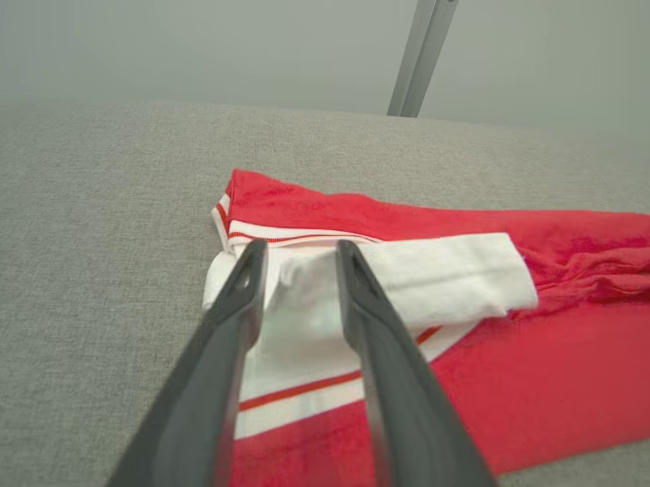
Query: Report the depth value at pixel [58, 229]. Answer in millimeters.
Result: roughly 184 mm
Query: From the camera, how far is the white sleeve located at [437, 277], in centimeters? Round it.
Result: roughly 15 cm
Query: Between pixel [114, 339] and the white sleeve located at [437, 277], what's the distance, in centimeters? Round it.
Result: roughly 15 cm
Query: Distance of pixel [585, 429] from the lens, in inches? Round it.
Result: roughly 6 in
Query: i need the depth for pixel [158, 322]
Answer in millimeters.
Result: roughly 156 mm
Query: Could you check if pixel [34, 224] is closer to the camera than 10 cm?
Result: no
